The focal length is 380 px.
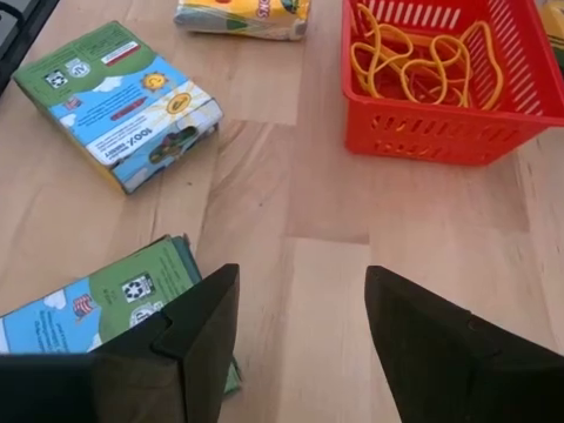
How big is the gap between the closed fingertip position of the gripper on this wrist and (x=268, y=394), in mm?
89

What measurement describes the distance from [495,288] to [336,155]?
4.51 inches

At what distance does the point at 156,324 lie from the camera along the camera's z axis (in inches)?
2.66

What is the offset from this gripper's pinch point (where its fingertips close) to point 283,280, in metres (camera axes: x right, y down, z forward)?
(-0.007, 0.016, 0.088)

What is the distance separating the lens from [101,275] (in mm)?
164

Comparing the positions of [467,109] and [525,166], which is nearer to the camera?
[467,109]

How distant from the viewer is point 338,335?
0.185 meters

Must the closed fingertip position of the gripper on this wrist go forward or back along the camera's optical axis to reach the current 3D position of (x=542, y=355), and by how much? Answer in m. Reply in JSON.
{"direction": "back", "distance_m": 0.049}

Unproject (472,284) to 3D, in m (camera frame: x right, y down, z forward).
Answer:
(0.101, 0.039, 0.203)

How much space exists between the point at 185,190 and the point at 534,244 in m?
0.200

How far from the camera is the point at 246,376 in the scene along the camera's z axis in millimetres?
173

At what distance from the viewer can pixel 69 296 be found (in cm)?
15.9

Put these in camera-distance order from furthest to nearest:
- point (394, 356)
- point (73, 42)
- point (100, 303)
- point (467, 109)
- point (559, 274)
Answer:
point (73, 42)
point (559, 274)
point (467, 109)
point (100, 303)
point (394, 356)

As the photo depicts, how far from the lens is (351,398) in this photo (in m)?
0.172

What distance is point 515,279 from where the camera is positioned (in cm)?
20.6

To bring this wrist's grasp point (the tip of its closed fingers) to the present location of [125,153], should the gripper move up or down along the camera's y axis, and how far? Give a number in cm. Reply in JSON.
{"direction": "up", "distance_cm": 5.0}

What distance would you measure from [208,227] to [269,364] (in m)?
0.078

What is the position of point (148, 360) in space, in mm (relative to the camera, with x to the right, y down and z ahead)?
(-20, 22, 55)

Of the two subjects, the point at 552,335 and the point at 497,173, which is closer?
the point at 552,335

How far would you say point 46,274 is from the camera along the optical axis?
0.623ft

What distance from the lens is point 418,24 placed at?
0.293 meters

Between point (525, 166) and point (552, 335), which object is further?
point (525, 166)

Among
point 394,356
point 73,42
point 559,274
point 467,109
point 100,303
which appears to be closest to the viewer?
point 394,356

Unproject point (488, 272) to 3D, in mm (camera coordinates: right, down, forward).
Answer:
(111, 33, 207)

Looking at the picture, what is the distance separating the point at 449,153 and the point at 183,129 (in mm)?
152

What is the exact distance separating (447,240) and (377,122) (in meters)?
0.077

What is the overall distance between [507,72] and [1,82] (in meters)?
0.322
